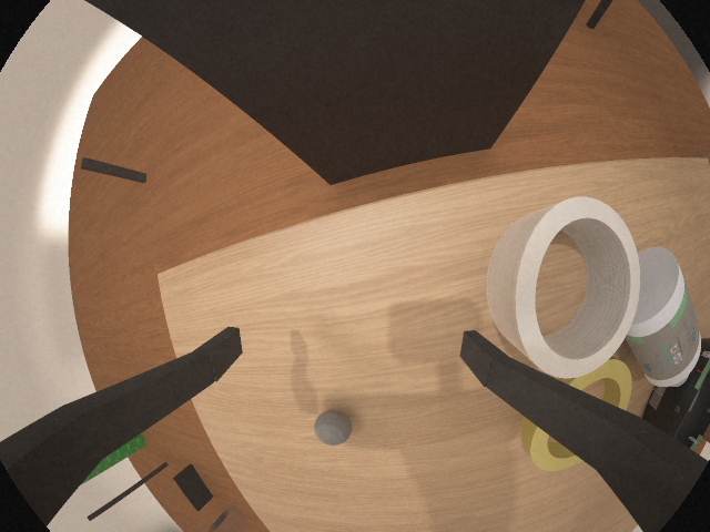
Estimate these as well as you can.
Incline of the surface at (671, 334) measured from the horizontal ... 29°
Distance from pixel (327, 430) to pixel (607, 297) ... 20.8 cm
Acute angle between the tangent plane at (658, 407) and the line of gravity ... 20°
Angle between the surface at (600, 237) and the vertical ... 0°
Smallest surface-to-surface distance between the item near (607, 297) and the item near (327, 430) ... 12.1 cm
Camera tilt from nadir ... 12°
